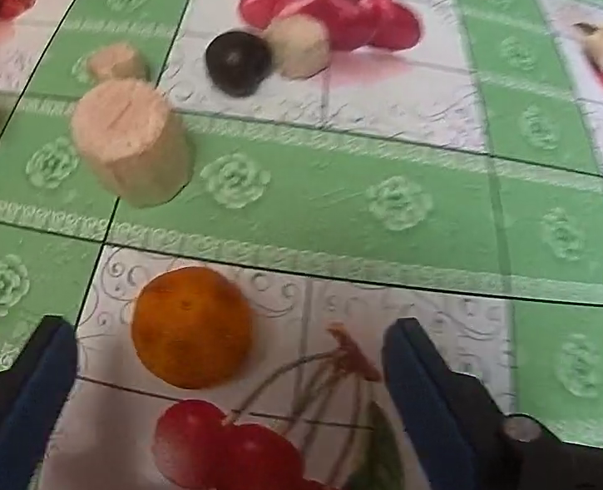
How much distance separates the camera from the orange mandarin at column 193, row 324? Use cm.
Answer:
Roughly 12.1 centimetres.
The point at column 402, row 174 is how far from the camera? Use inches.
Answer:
7.2 inches from the camera.
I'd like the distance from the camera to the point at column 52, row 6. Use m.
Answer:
Roughly 0.209 metres.
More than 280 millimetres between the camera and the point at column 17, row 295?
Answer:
No.
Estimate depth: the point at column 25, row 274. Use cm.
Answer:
14.8 centimetres.
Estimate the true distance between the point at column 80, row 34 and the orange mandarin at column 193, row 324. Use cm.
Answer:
Roughly 15.8 centimetres.
